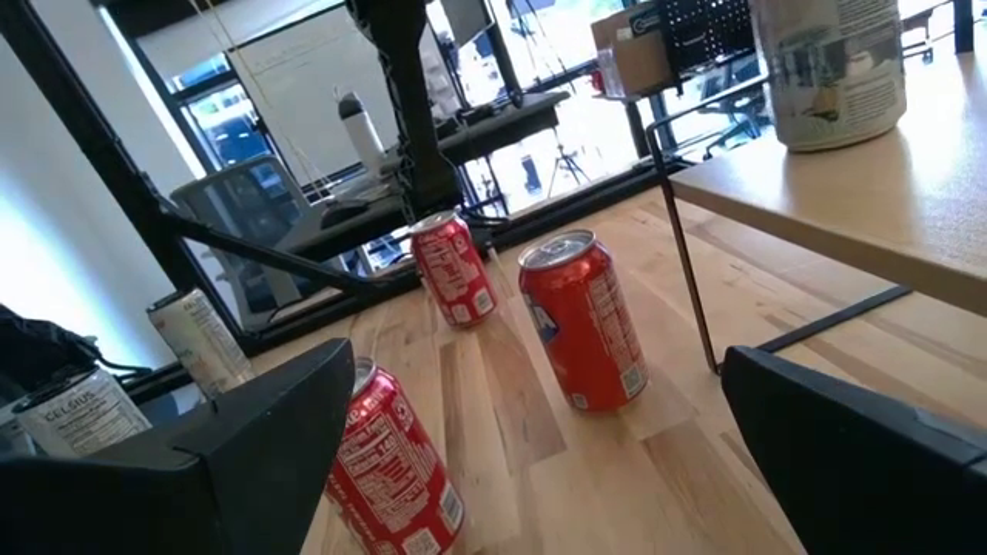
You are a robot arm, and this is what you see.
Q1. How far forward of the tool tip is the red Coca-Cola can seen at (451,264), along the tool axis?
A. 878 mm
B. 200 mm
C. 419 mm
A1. C. 419 mm

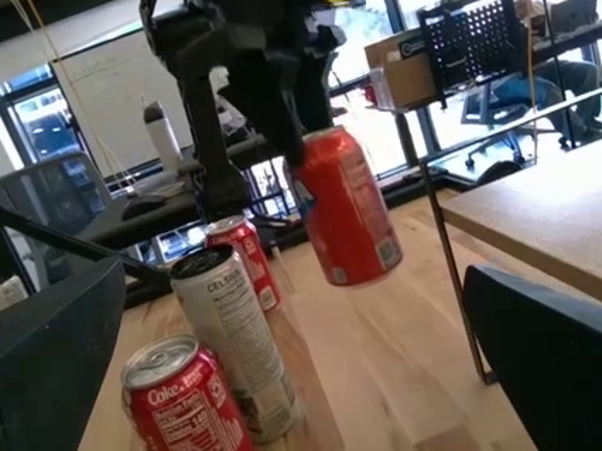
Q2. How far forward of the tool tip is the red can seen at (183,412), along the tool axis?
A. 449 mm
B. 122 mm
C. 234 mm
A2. B. 122 mm

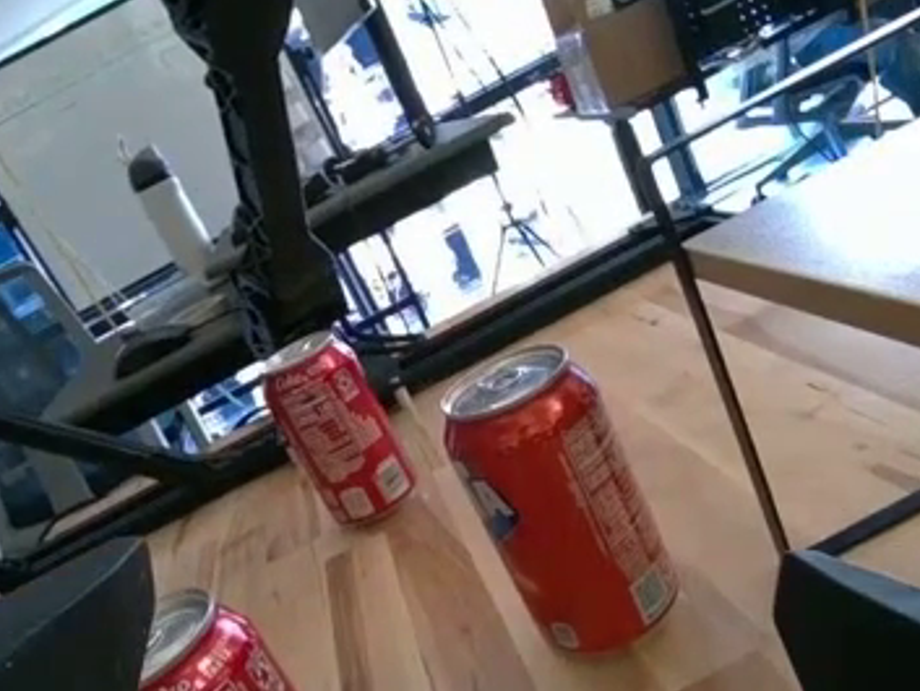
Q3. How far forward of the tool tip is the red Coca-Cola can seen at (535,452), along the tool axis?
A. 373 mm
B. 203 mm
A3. B. 203 mm

